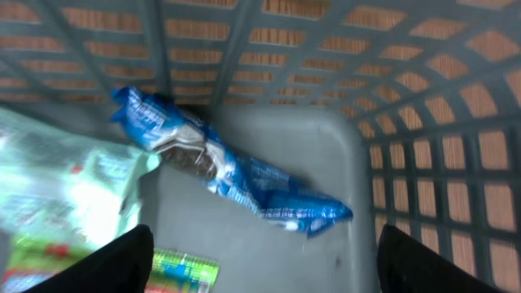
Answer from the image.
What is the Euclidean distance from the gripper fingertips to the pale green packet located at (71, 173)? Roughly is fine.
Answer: 14 centimetres
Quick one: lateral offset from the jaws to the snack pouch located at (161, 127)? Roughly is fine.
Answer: 7 centimetres left
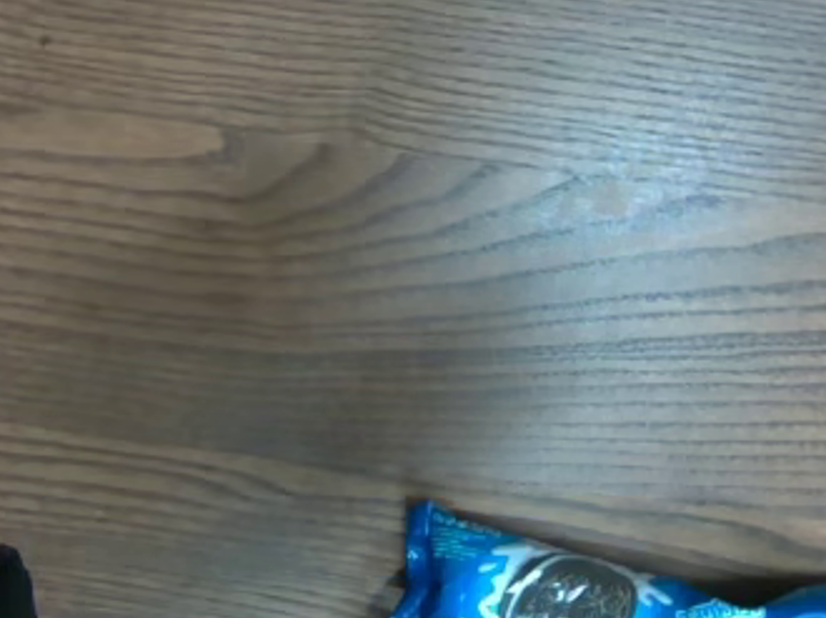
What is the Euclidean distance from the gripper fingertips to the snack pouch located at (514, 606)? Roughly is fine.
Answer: 20 centimetres
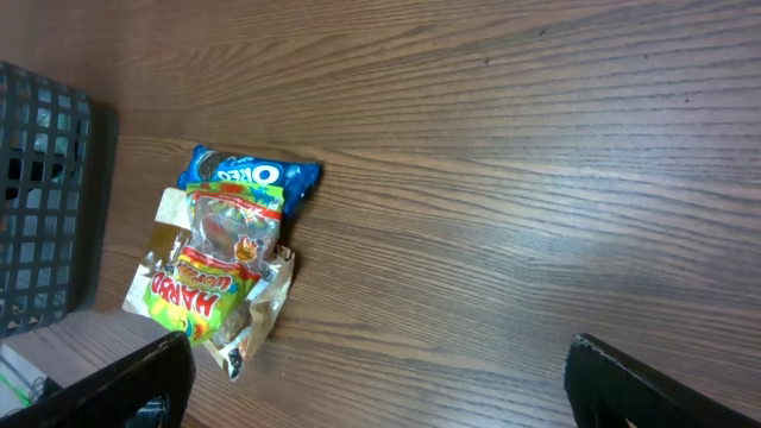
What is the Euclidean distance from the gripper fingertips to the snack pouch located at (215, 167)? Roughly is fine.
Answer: 39 centimetres
